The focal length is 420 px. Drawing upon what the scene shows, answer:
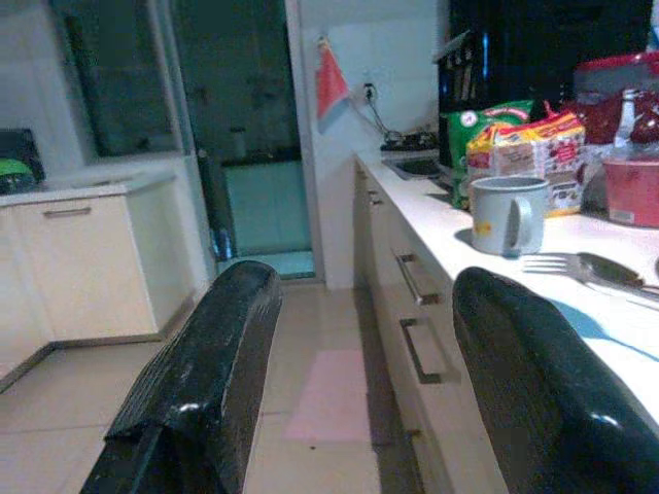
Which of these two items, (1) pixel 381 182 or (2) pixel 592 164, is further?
(1) pixel 381 182

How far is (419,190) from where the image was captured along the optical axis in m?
0.901

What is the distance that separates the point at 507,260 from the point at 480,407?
0.401 metres

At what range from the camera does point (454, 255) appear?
1.635ft

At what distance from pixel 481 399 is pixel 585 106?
0.678 meters

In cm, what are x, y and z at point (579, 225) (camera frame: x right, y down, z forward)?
(32.5, -3.3, 55.1)

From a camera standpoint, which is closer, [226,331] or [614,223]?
[226,331]

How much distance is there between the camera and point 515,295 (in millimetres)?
80

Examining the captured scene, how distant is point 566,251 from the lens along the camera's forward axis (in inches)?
18.51

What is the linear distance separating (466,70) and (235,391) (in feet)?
2.855

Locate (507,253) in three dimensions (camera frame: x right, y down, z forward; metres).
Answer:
(0.194, 0.004, 0.467)

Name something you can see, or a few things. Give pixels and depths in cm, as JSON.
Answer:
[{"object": "fork", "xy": [560, 266], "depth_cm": 42.6}]

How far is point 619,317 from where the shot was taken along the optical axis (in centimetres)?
32.2

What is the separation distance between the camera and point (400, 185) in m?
0.970

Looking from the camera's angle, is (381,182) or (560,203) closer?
(560,203)

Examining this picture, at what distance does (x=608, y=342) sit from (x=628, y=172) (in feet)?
1.056

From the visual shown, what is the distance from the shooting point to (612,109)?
58.2 centimetres

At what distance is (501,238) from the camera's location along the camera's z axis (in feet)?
1.526
